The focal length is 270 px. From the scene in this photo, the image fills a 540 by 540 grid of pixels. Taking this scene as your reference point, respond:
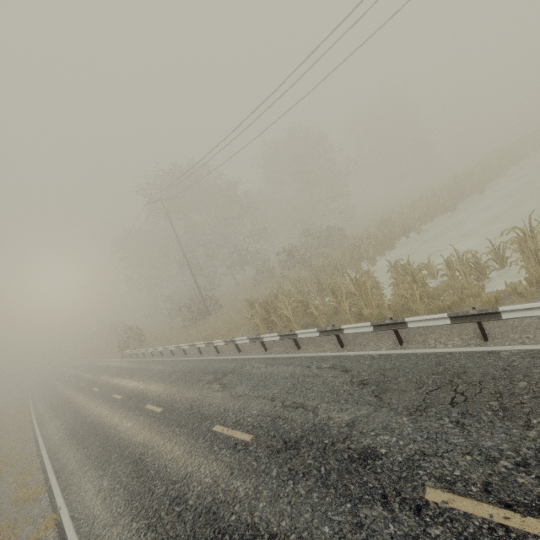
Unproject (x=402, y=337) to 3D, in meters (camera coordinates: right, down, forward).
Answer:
(4.05, 2.06, 8.29)

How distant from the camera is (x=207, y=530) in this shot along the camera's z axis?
504 cm

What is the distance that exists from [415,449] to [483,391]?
177 centimetres

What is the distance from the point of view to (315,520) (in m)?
4.28

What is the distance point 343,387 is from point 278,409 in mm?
1871

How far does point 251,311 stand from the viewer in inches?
581

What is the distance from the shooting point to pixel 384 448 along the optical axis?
4852mm

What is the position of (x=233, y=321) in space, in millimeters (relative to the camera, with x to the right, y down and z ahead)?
(-2468, 3433, 18156)

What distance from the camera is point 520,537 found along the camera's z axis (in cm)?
306

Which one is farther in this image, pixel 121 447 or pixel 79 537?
pixel 121 447

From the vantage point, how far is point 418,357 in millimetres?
6828

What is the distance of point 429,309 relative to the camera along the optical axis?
9023 millimetres

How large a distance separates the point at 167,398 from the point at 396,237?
713 inches

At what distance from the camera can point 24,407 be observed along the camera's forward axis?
27.7 metres

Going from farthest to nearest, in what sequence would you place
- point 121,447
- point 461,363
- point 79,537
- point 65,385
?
point 65,385 > point 121,447 > point 79,537 > point 461,363

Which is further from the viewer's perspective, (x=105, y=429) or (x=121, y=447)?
(x=105, y=429)

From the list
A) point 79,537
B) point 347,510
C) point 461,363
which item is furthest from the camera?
point 79,537

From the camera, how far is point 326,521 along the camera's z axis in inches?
165

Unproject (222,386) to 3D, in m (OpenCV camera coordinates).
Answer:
(-1.84, 4.47, 10.41)

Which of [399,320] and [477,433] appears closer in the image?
[477,433]

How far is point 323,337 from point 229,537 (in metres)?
6.96
